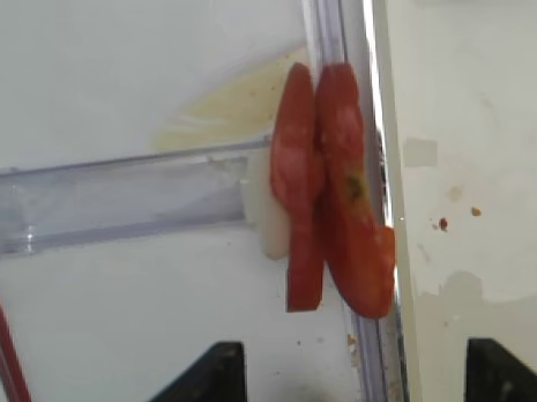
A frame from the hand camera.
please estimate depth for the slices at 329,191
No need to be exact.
The camera is 20 cm from the slices at 329,191.

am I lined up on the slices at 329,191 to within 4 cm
yep

